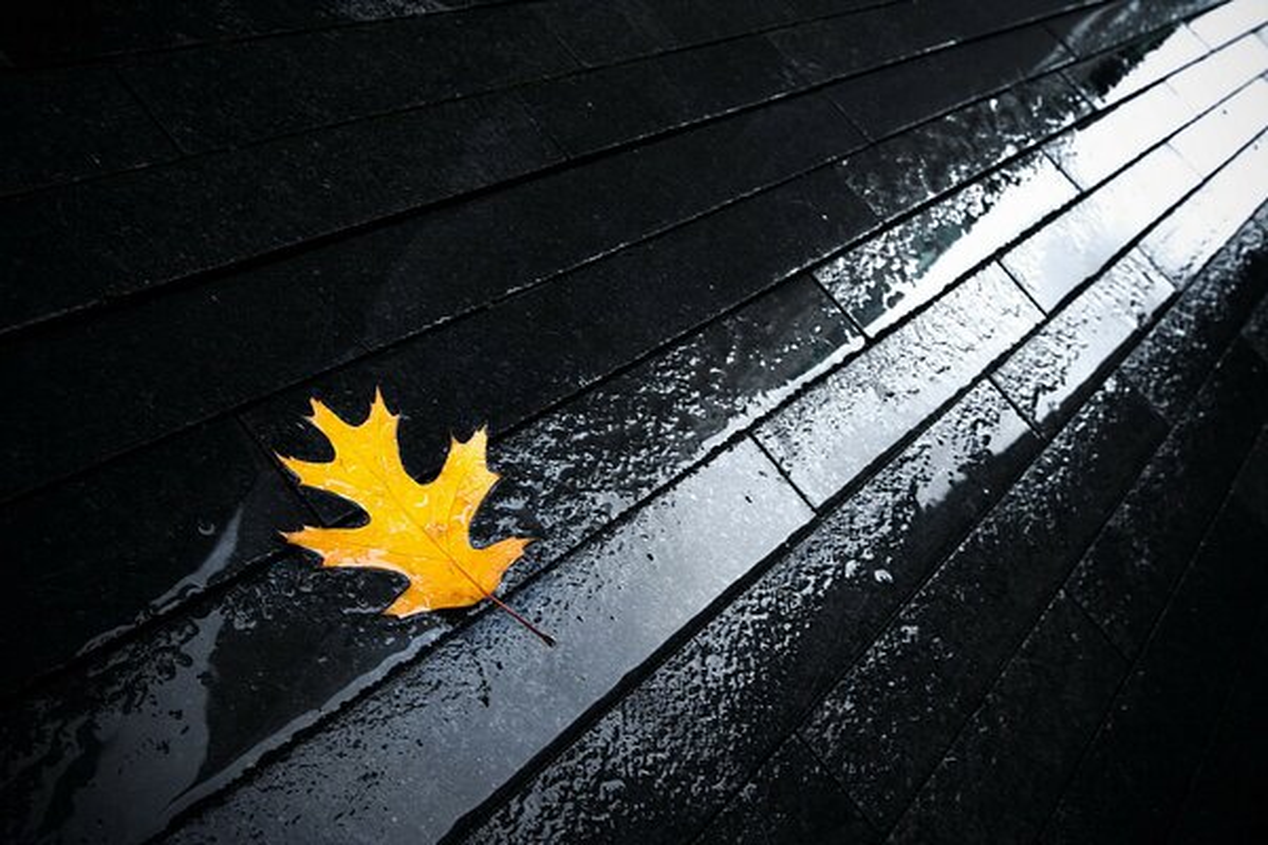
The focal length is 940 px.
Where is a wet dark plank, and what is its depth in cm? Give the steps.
Pixel: (582, 322)
Edge pixels: (273, 448), (861, 203)
Span in the image = sqrt((861 - 273)^2 + (448 - 203)^2) = 637 px
True span: about 39.3 cm
Depth = focal length * true span / span in the image = 940 * 39.3 / 637 = 58.0 cm
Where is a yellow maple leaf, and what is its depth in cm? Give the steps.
Pixel: (406, 514)
Edge pixels: (309, 419), (548, 639)
Span in the image = sqrt((548 - 309)^2 + (639 - 419)^2) = 325 px
True span: about 16.3 cm
Depth = focal length * true span / span in the image = 940 * 16.3 / 325 = 47.1 cm
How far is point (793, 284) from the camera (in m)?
0.669
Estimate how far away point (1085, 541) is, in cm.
70.5
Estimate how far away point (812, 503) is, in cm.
59.0
